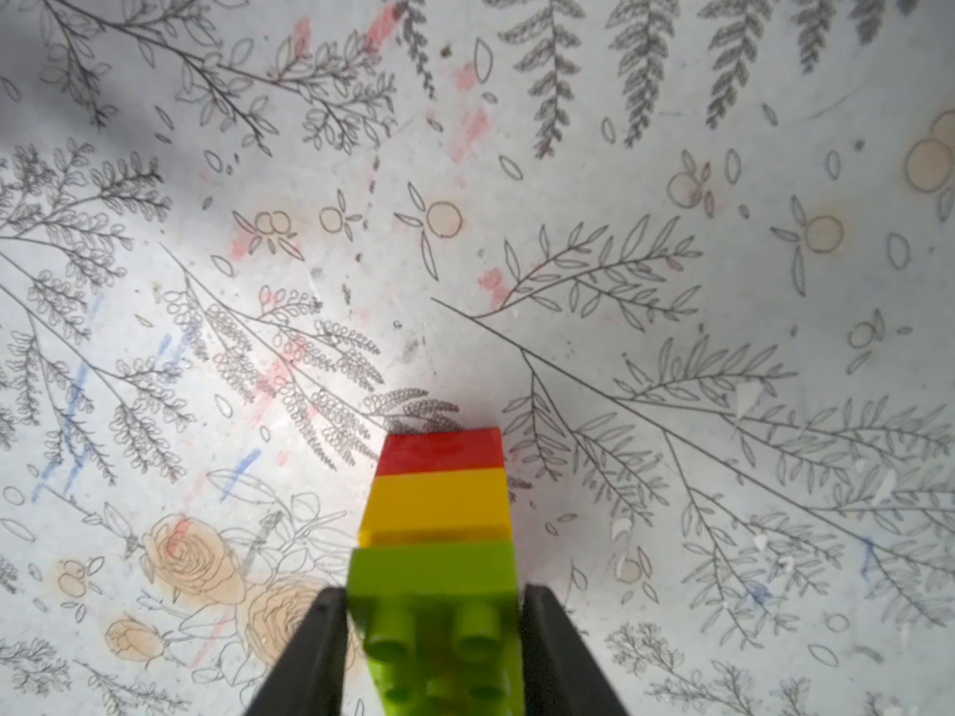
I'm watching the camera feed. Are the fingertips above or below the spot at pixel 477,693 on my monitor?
above

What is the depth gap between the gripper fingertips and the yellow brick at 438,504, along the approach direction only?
~2.0 centimetres

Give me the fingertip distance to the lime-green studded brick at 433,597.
~0.6 centimetres

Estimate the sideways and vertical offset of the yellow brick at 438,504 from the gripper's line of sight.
right 0.0 centimetres, then up 0.6 centimetres

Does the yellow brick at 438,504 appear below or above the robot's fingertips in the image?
above

